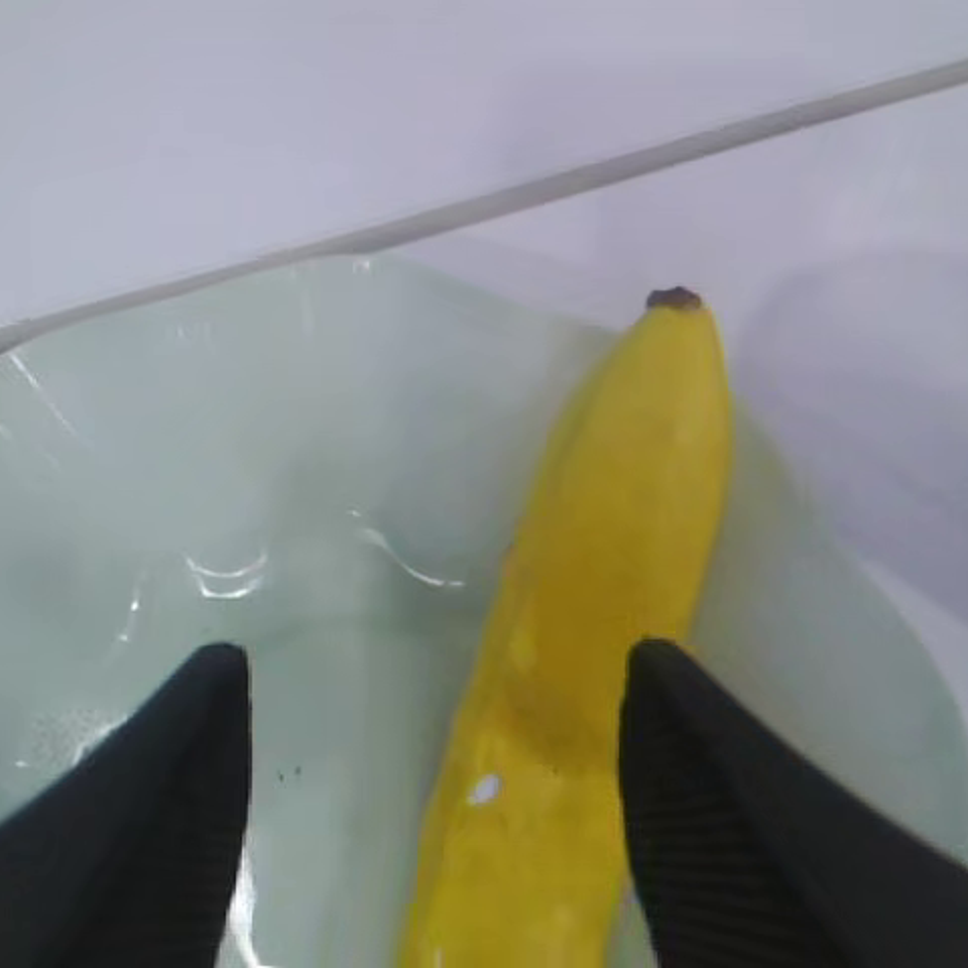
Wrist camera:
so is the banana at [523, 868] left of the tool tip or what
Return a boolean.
false
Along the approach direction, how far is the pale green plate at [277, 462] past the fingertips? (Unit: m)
0.096 m
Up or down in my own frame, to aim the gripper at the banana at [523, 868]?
down
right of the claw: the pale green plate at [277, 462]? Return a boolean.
false
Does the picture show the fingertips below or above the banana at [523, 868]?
above
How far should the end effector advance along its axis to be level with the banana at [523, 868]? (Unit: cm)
3.5 cm
